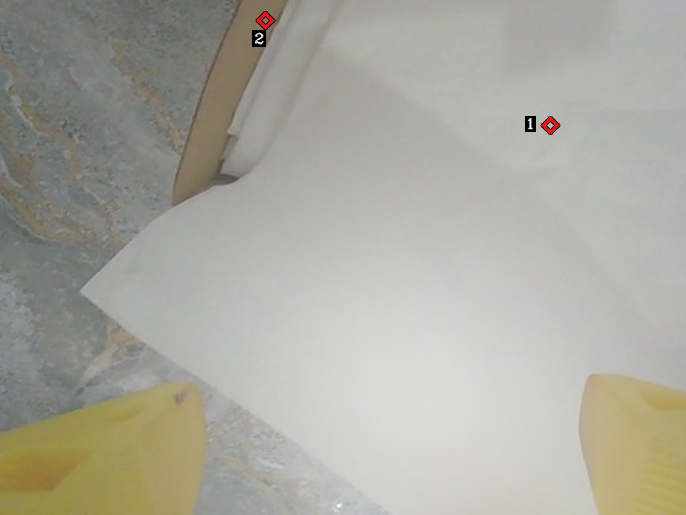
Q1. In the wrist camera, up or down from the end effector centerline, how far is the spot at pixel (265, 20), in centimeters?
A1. Moving 4.9 centimeters up aligns it.

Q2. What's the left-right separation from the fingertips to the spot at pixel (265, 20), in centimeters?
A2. Looks like 2.8 centimeters left.

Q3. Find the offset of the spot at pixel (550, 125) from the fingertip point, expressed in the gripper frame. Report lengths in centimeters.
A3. Go 4.2 centimeters right, 2.1 centimeters up and 7.4 centimeters forward.

